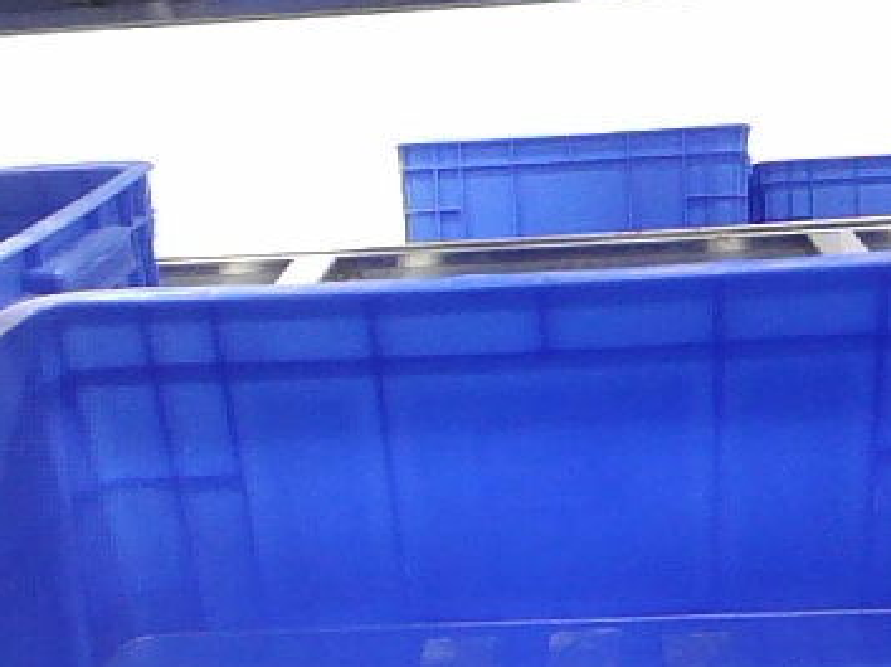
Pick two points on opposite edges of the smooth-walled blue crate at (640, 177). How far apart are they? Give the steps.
Physical size: about 39.7 cm
Opposite edges: (402, 194), (749, 174)
Size in pixels = sqrt((749 - 402)^2 + (194 - 174)^2) = 348 px
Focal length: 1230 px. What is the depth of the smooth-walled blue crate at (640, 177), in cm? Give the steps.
Distance from the camera = focal length * physical size / size in pixels = 1230 * 39.7 / 348 = 140.3 cm
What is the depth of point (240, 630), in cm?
54.9
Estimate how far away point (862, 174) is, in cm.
162.7
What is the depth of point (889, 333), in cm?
48.1
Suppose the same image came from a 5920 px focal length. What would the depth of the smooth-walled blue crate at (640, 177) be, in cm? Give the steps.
Distance from the camera = focal length * physical size / size in pixels = 5920 * 39.7 / 348 = 675.4 cm
